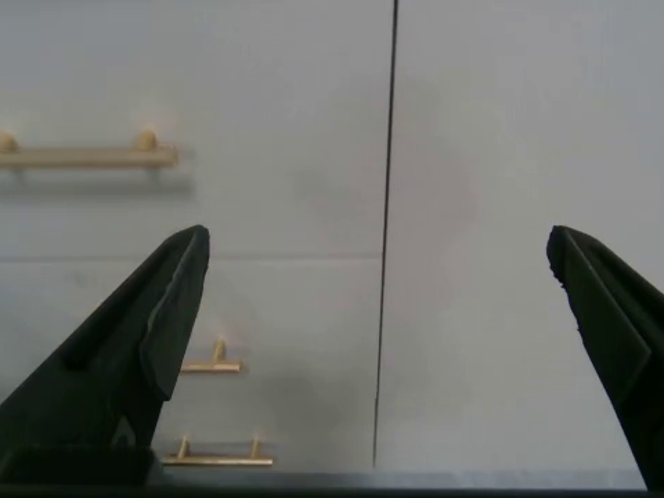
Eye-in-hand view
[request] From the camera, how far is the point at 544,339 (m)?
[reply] Close to 0.444 meters.
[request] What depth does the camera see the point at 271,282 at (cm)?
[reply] It's roughly 38.5 centimeters from the lens.
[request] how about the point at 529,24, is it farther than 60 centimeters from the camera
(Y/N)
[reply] N.
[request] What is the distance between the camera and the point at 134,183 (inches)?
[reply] 12.3 inches, roughly.
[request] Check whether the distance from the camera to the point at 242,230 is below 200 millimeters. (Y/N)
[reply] N.
